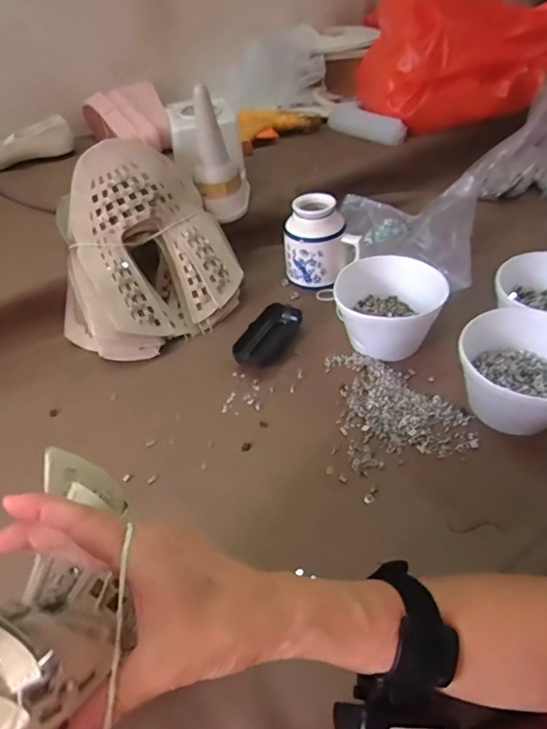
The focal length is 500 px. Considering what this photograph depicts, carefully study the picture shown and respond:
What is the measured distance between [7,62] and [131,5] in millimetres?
309

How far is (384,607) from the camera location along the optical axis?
11.27 inches

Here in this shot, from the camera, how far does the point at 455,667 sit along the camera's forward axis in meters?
0.289

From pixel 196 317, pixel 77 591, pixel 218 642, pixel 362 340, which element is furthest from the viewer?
pixel 196 317

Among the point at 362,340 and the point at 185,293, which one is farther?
the point at 185,293

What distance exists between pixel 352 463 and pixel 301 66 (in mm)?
952

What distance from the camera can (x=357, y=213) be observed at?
0.819m

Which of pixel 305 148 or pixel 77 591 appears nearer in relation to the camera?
pixel 77 591

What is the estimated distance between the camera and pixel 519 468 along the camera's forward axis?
1.624ft

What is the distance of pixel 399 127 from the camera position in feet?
2.904

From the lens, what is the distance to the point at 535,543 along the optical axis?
439mm

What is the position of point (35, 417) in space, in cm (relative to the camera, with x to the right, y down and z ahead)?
(-28.2, 6.3, 59.5)

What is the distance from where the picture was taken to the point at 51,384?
2.038ft

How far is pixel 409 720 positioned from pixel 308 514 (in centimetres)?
20.5

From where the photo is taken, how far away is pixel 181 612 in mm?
249

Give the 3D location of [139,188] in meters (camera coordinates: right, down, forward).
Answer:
(-0.172, -0.225, 0.643)

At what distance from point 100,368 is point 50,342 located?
0.277 ft

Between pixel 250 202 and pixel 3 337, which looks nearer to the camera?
pixel 3 337

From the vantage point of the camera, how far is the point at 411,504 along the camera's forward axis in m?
0.469

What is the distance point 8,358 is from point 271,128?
25.60 inches

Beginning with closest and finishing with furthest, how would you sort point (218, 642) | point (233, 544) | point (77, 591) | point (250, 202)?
point (218, 642), point (77, 591), point (233, 544), point (250, 202)

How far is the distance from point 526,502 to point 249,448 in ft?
0.890

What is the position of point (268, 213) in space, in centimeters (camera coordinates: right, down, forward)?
(-0.8, -23.0, 76.6)
